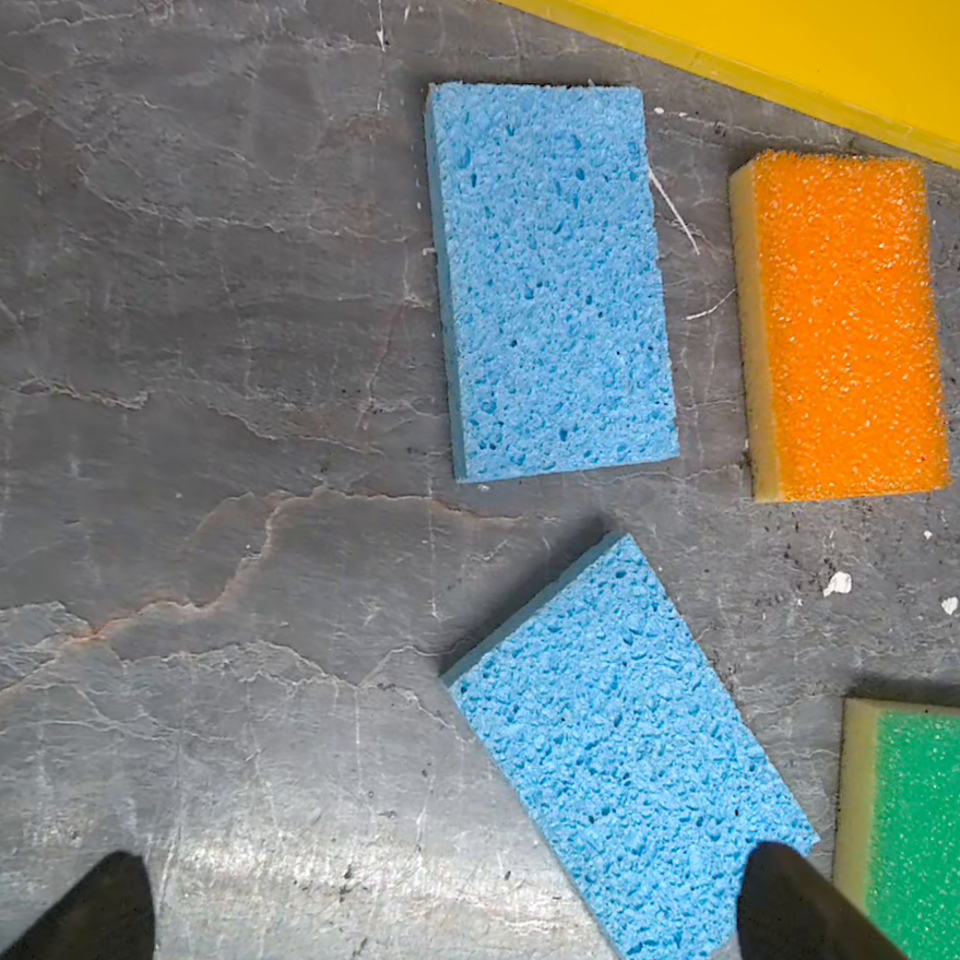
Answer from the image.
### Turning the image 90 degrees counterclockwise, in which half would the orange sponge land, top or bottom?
top

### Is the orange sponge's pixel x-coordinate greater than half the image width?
yes

